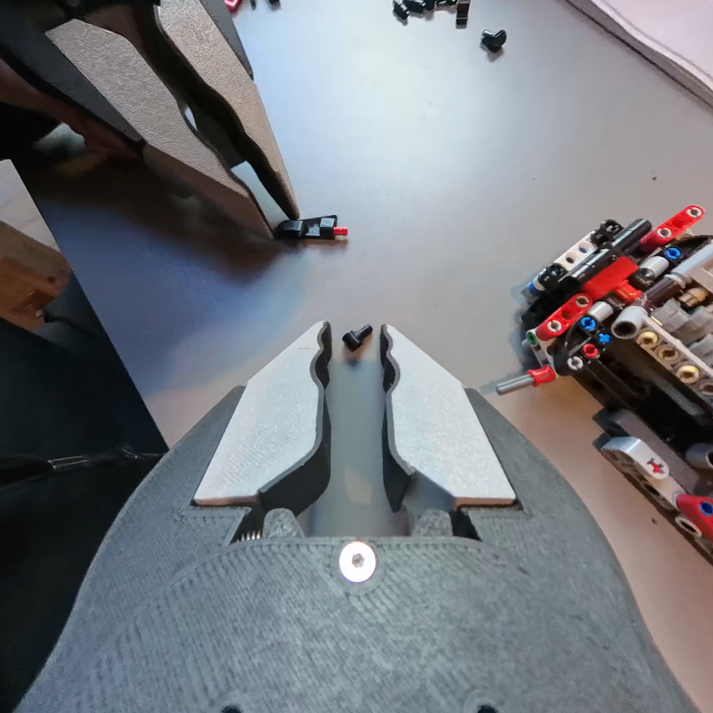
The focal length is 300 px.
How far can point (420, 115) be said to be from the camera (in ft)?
0.624

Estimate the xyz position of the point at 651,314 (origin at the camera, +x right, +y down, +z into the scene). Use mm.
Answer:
(113, -16, 115)

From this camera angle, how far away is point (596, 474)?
0.129 metres

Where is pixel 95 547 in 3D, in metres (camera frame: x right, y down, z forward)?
(-0.134, 0.098, 0.153)

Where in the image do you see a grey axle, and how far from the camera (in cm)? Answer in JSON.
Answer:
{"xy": [517, 384], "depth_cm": 12.4}

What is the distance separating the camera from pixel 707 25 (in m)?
0.179

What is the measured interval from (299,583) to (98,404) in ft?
0.719

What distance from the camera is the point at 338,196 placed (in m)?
0.181

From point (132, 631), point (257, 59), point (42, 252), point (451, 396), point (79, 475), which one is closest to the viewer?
point (132, 631)

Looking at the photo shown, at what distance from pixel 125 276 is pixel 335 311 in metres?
0.133

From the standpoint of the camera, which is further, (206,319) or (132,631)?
(206,319)

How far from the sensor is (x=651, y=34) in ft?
0.596

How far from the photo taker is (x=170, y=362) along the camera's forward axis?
0.538 feet

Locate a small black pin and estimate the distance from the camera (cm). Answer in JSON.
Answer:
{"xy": [357, 335], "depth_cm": 15.1}

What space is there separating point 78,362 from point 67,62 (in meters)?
0.175

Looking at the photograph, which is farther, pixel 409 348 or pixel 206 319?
pixel 206 319

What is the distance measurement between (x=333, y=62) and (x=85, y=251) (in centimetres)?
21.0

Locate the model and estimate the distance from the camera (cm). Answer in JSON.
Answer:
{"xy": [617, 328], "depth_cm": 11.0}

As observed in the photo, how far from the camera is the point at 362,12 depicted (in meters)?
0.220

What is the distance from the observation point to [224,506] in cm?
6.3
